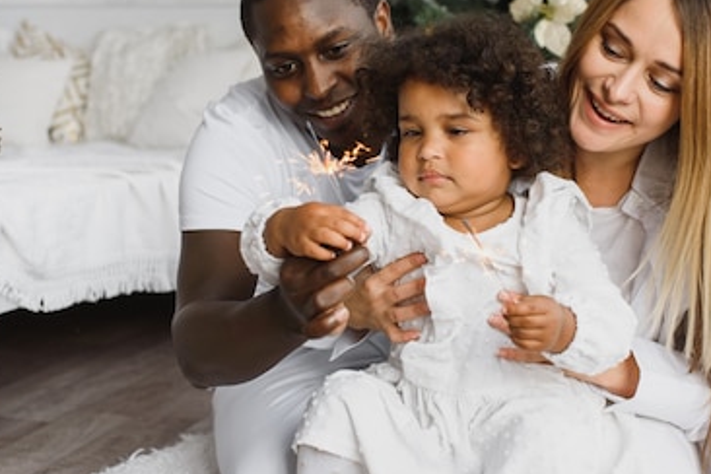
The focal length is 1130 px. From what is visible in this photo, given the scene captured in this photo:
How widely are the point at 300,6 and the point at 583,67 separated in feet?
1.25

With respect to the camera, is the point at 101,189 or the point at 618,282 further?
the point at 101,189

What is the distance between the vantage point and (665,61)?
4.71ft

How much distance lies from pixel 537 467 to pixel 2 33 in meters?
3.14

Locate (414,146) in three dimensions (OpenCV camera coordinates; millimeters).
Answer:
(67, -102, 1281)

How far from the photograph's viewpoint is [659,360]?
4.75 feet

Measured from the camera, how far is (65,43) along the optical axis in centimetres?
391

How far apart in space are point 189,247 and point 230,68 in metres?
1.84

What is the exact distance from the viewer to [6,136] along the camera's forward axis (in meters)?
3.36

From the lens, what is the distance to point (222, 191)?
157 cm

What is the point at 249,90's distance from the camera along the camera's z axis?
1.71m

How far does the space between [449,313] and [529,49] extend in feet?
1.06

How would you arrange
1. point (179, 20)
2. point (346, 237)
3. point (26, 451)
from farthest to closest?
point (179, 20) > point (26, 451) > point (346, 237)

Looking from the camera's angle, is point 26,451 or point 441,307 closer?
point 441,307

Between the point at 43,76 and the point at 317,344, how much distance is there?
230 cm

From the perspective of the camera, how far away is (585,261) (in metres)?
1.29

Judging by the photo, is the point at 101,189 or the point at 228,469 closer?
the point at 228,469

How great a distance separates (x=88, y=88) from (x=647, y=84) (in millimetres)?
2518

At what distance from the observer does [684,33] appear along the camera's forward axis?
1.42 metres

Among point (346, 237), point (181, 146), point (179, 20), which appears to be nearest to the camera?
point (346, 237)

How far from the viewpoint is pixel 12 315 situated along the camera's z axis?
132 inches

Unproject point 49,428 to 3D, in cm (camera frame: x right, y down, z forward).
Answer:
(-59, 37, 218)

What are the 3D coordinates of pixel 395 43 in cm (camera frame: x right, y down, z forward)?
(5, -23, 132)
